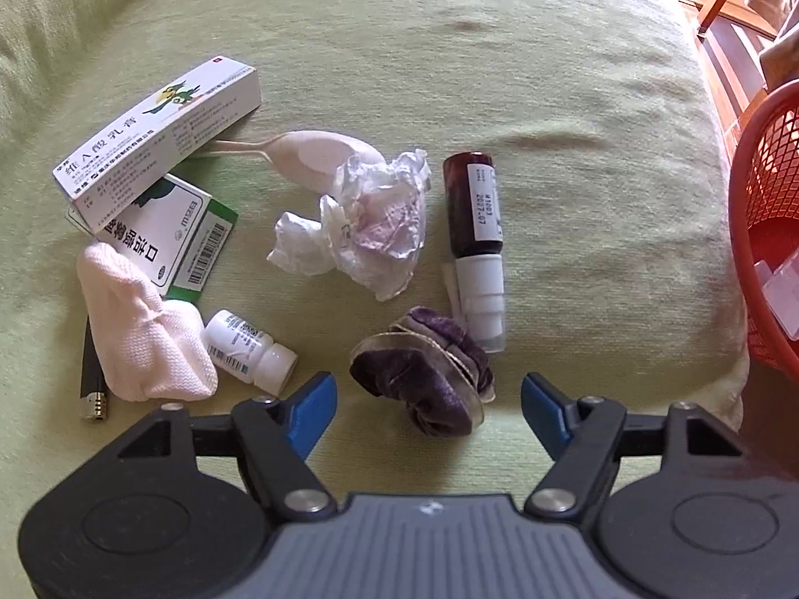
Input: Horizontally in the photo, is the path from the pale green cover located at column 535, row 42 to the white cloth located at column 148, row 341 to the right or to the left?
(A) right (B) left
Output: (B)
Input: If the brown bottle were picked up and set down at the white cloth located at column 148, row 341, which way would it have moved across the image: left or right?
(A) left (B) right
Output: (A)
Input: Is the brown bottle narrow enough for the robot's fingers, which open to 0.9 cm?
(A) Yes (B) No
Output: (B)
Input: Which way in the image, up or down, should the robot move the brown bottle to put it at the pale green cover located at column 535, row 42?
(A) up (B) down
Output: (A)
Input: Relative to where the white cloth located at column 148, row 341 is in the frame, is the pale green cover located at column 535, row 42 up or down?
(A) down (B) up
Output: (B)
